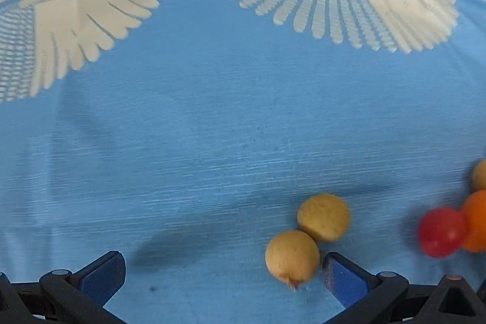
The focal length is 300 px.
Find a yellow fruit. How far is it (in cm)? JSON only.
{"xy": [323, 217], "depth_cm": 13.5}
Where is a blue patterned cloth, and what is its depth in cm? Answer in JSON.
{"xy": [147, 84], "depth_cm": 18.6}
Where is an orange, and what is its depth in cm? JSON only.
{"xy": [484, 209], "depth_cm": 12.3}
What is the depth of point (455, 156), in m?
0.156
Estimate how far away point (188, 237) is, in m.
0.153
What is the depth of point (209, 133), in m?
0.172
